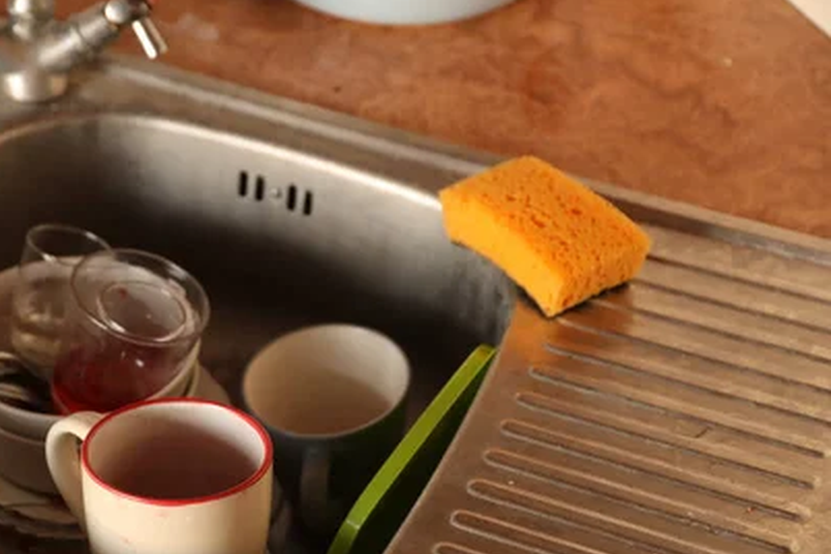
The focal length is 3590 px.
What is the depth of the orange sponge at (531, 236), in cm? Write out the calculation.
Edge pixels: (472, 175), (614, 288)
Real size: about 9.4 cm
Size in the image = sqrt((614 - 472)^2 + (288 - 175)^2) = 181 px
Depth = focal length * real size / size in the image = 3590 * 9.4 / 181 = 186.4 cm
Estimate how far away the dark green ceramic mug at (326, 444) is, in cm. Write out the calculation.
Edge pixels: (324, 324), (324, 539)
Real size: about 11.5 cm
Size in the image = 539 - 324 = 215 px
Depth = focal length * real size / size in the image = 3590 * 11.5 / 215 = 192.0 cm
